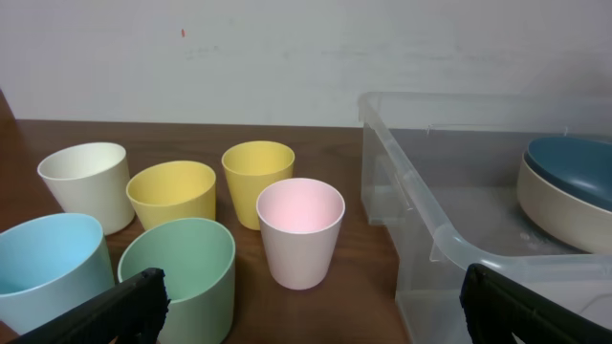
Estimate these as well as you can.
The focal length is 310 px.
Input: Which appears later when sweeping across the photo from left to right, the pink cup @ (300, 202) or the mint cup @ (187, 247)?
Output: The pink cup.
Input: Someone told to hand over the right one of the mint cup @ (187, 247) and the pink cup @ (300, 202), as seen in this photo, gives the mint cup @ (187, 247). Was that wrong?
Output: Yes.
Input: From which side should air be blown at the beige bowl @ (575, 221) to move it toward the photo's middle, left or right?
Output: Right.
